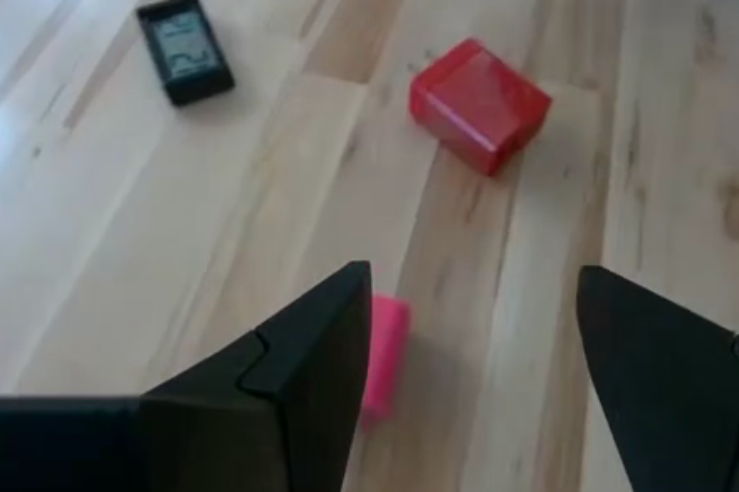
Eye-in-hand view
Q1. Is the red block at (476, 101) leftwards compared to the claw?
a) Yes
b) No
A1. b)

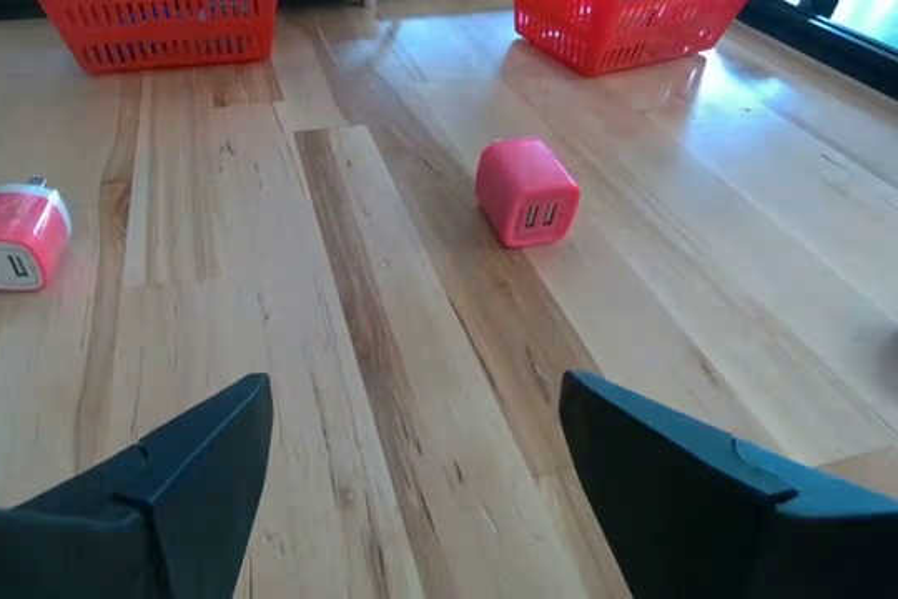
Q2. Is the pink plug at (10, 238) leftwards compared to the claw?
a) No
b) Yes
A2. b)

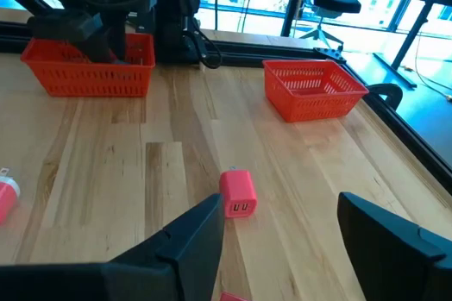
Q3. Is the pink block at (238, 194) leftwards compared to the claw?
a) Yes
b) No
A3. a)

